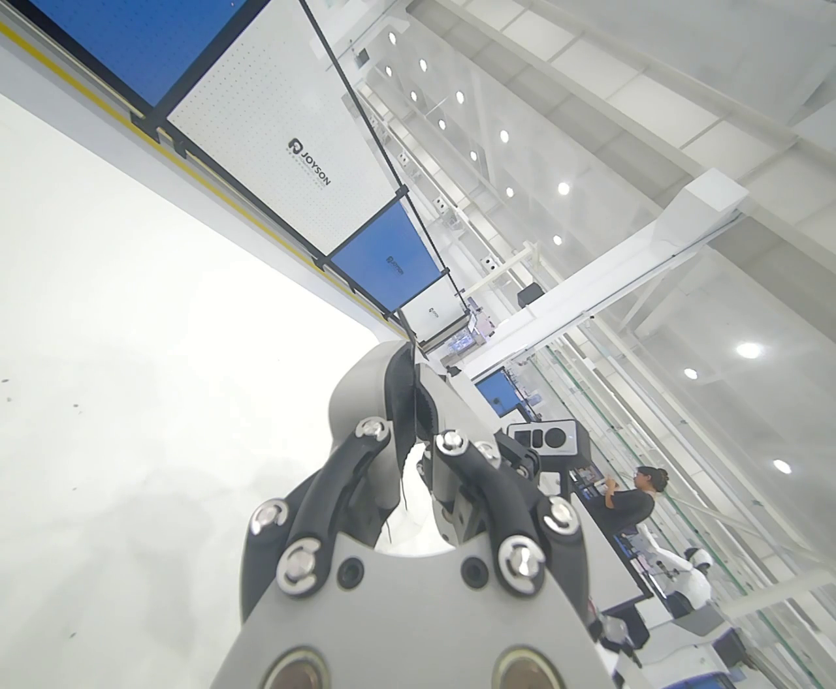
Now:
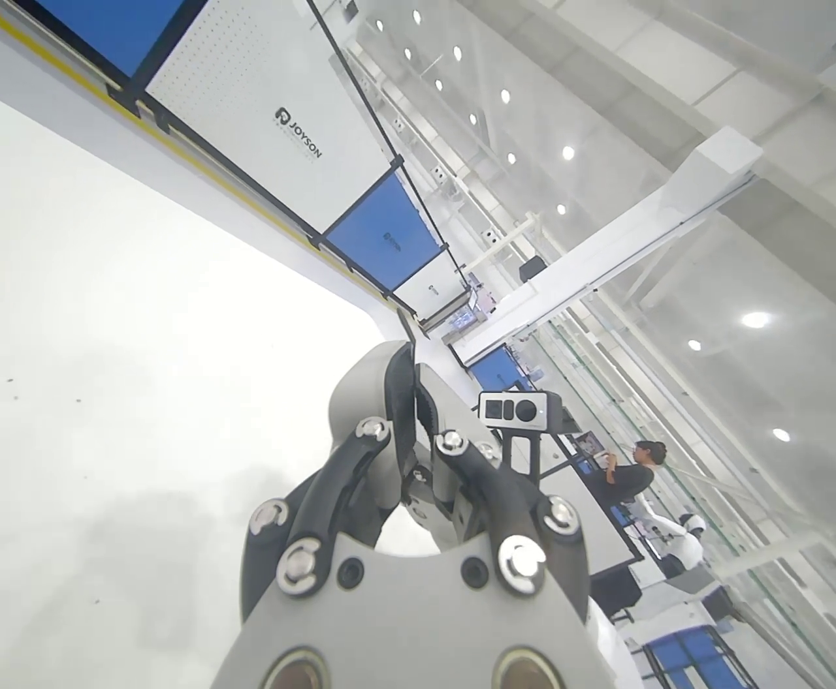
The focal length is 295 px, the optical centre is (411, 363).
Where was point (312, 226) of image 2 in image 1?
[318, 248]
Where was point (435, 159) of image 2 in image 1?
[437, 191]
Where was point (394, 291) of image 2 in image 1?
[395, 312]
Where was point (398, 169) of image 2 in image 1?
[403, 198]
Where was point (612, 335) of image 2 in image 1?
[609, 361]
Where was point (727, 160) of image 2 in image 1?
[714, 199]
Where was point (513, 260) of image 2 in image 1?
[511, 286]
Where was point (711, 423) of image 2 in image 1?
[711, 452]
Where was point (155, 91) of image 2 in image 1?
[175, 120]
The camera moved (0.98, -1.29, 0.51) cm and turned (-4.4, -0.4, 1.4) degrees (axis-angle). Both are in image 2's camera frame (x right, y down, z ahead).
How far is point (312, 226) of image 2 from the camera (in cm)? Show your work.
Match in image 1: (318, 248)
Lens distortion: small
Without the rotation = (318, 248) rotated by (4.4, 0.4, -1.4) degrees = (314, 224)
Parallax in x = 314 − 312 = 2 px, too small to triangulate
Depth by eye ≈ 226.8 cm
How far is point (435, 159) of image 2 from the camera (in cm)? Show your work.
Match in image 1: (437, 191)
Lens distortion: small
Without the rotation = (437, 191) rotated by (4.4, 0.4, -1.4) degrees = (436, 158)
Parallax in x = 436 − 435 = 1 px, too small to triangulate
Depth by eye ≈ 531.6 cm
